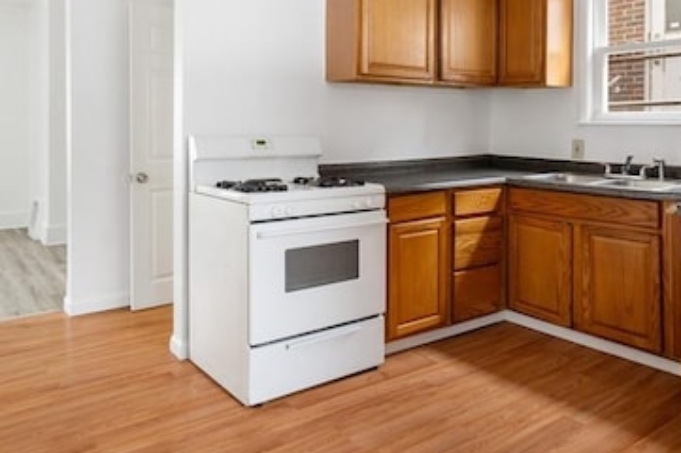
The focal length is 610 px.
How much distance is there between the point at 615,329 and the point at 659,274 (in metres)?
0.39

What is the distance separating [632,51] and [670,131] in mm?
576

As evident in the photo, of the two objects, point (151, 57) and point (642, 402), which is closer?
point (642, 402)

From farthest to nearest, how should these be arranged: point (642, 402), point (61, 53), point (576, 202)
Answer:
point (61, 53) > point (576, 202) > point (642, 402)

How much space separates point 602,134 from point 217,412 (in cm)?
281

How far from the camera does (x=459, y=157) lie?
4387 mm

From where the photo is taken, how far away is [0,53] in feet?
21.7

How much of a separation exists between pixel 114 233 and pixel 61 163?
269 centimetres

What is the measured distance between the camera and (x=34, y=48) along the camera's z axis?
261 inches

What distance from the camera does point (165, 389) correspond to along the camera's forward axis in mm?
2927

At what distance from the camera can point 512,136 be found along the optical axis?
4387mm

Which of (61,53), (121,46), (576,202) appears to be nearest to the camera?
(576,202)

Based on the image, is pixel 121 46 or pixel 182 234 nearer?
pixel 182 234

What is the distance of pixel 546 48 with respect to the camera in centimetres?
378

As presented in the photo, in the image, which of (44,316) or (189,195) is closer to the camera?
(189,195)

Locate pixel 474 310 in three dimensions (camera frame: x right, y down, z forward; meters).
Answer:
(0.78, 0.48, 3.65)

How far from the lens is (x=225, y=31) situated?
10.7 feet

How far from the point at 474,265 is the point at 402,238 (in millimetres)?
577

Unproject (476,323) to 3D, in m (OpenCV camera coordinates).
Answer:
(0.81, 0.57, 3.75)

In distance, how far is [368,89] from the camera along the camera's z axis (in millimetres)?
3888

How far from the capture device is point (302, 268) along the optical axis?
9.31 ft

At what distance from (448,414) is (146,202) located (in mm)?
2465

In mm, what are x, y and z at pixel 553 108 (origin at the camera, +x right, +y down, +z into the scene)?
(1435, -801, 4101)
